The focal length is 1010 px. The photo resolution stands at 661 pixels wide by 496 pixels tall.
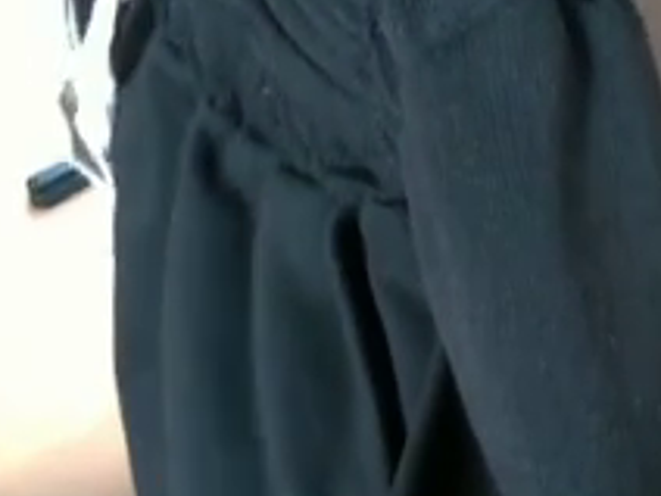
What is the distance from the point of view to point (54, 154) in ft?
5.01

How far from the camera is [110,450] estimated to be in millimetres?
1308

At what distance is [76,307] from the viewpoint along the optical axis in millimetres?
1409

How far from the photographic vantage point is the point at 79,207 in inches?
58.62

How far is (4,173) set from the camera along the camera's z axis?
1.51 m

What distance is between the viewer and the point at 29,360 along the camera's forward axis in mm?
1365

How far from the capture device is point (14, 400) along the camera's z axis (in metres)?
1.33
